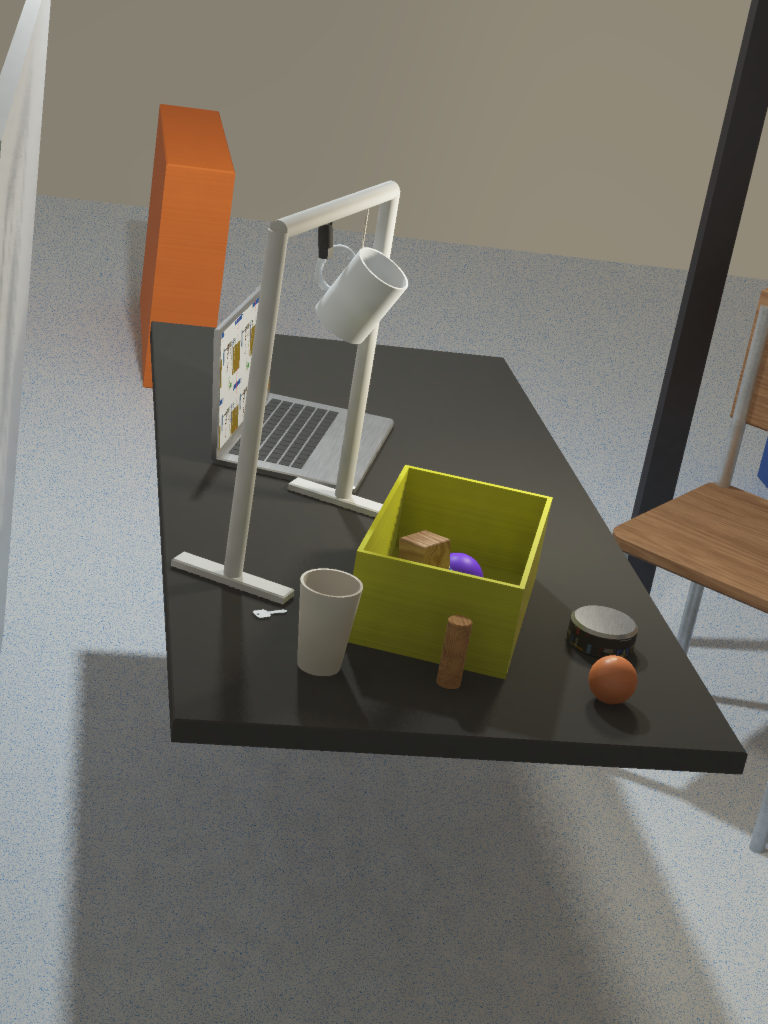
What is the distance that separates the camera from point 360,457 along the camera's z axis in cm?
255.4

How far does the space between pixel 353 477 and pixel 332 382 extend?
52.1 cm

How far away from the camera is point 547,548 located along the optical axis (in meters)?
2.38

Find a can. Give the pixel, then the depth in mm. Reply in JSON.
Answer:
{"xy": [602, 632], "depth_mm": 2084}

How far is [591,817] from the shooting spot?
9.747 ft

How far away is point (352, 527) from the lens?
2.34m

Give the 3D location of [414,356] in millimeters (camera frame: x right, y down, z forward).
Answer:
(55, -282, 3083)

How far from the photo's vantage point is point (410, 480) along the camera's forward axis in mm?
2260

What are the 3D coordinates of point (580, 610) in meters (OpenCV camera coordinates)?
(0.247, 0.124, 2.131)

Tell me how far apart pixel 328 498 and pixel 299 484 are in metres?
0.05

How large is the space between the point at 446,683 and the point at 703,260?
158.6 centimetres

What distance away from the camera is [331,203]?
2064 mm

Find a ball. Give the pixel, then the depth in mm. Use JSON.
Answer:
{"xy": [612, 679], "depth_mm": 1960}

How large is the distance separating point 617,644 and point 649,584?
4.943 feet

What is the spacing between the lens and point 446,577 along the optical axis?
1976mm

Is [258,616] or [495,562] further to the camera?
[495,562]

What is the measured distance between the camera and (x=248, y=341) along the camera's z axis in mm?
2566

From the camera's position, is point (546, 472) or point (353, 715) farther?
point (546, 472)

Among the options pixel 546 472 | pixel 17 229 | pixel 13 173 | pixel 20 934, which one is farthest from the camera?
pixel 546 472
